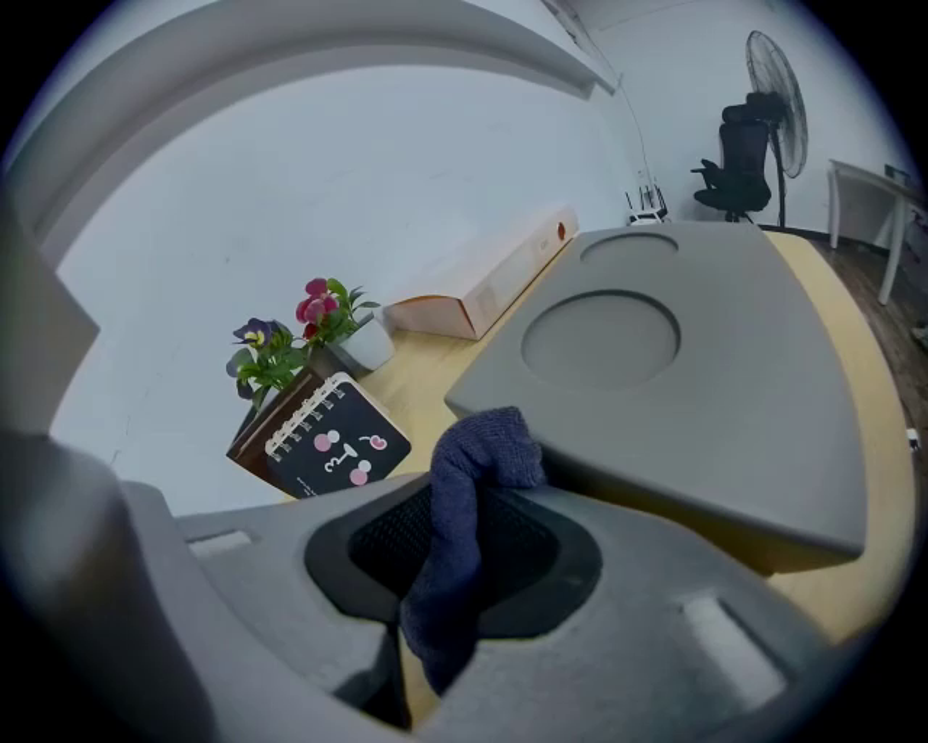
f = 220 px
(1) Which of the blue cloth and the small white pot located at x=369, y=347 is the camera farther from?
Solution: The small white pot
(2) Before I do anything, I need to know how wide the small white pot located at x=369, y=347 is.
Solution: ~65mm
(3) How far does the box located at x=458, y=295 lie from the point of view of this shot?
Solution: ~209mm
